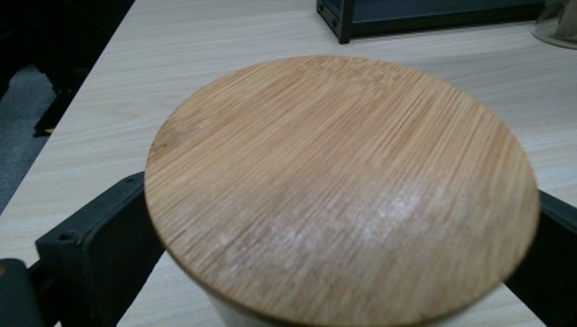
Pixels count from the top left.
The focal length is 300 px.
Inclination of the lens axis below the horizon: 44 deg
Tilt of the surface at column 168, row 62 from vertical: 90 deg
